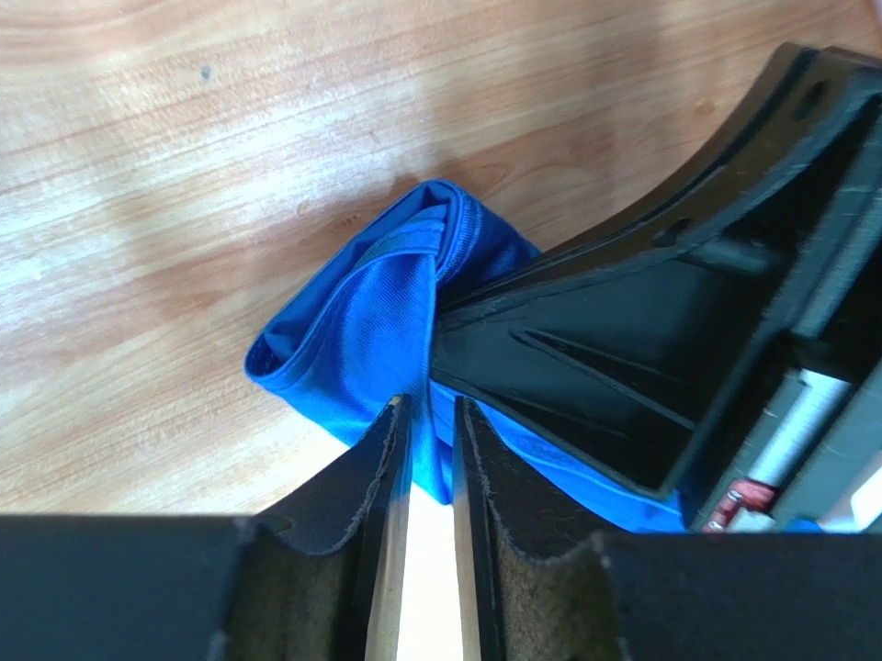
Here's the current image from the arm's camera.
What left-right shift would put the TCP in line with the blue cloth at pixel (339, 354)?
left 2.4 cm
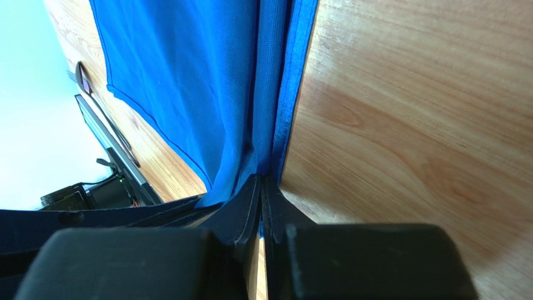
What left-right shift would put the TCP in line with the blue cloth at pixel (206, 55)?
left 3.1 cm
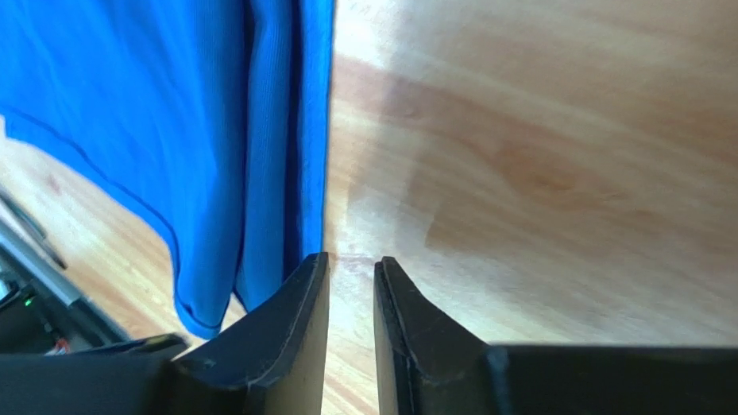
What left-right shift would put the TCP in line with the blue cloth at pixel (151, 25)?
left 7.2 cm
